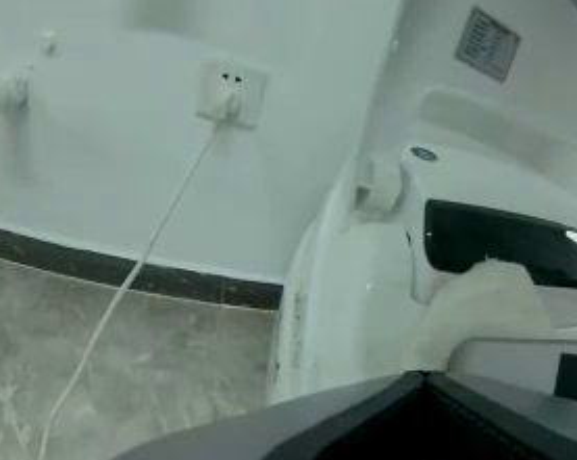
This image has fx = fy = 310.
* **the surface at column 398, row 244 camera distance:** 17 centimeters
* **the surface at column 219, row 334 depth estimate:** 67 centimeters
* **nearer of the surface at column 378, row 53 and the surface at column 400, row 386:** the surface at column 400, row 386
* **farther object (the surface at column 461, row 48 | the surface at column 340, row 100):** the surface at column 340, row 100
* **distance from the surface at column 340, row 100 to the surface at column 398, row 244:** 31 centimeters
* **spatial distance the surface at column 378, row 53 to the surface at column 400, row 386:** 40 centimeters
* **the surface at column 573, row 390 depth estimate:** 6 centimeters
